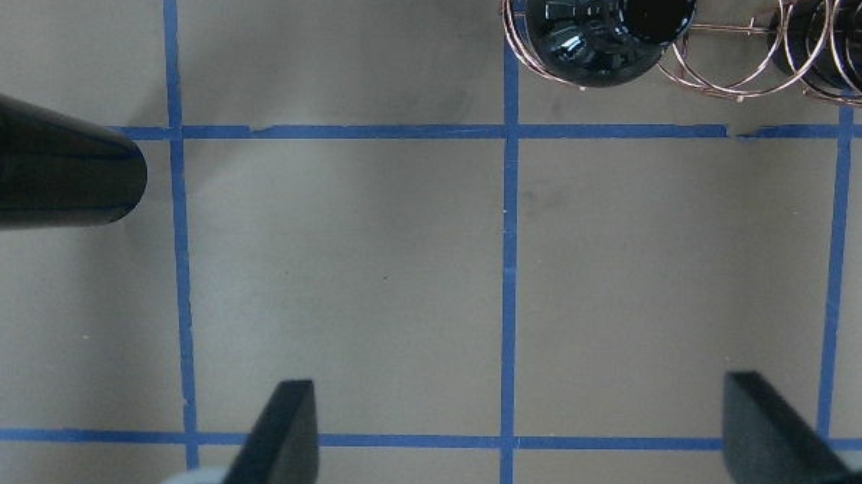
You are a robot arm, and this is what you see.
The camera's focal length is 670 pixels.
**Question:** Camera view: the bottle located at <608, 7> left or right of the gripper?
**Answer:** right

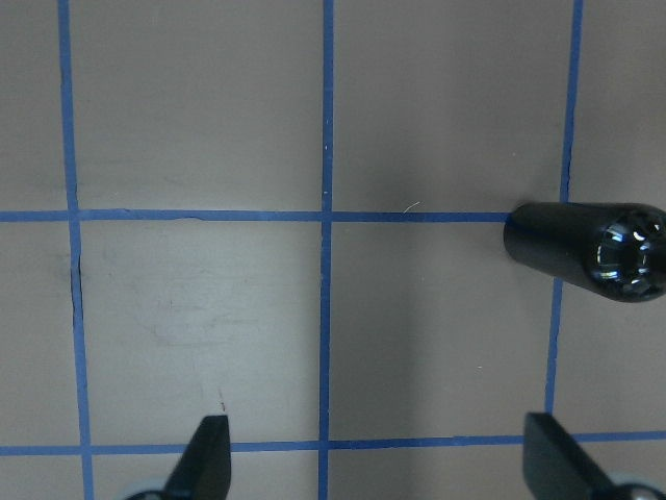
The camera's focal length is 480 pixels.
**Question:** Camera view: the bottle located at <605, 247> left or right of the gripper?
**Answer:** right

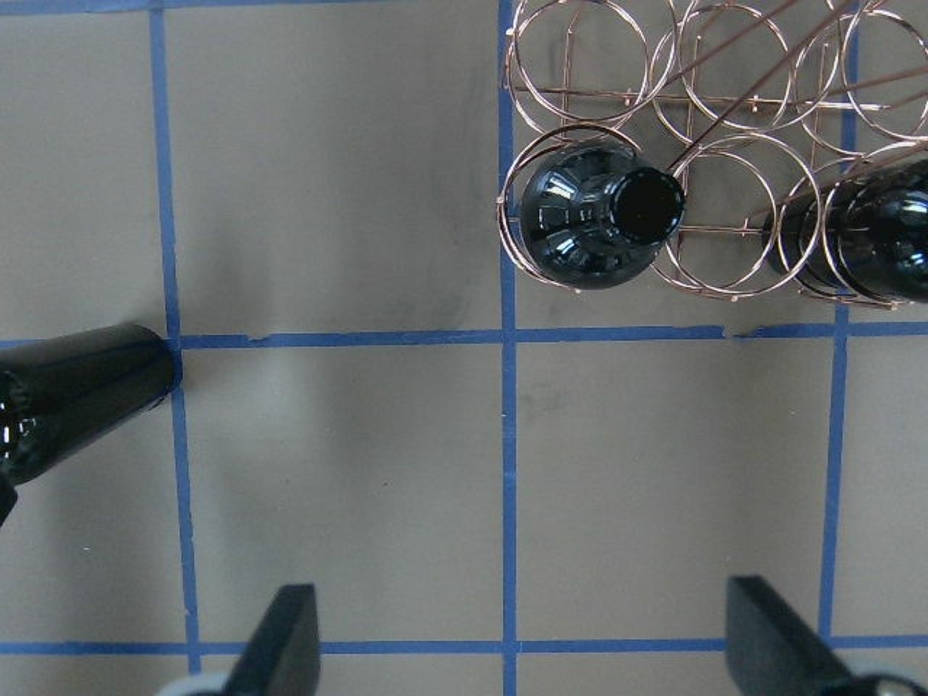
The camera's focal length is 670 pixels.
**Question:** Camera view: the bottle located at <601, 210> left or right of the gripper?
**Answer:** right

